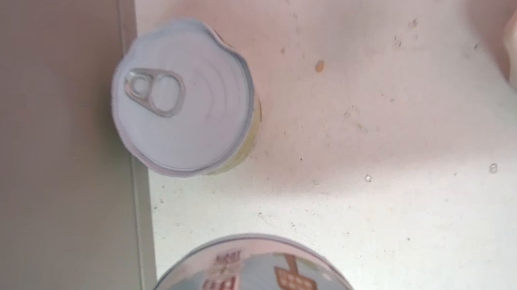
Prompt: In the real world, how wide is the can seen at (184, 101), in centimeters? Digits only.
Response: 7.5

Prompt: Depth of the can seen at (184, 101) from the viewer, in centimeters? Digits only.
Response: 17.3

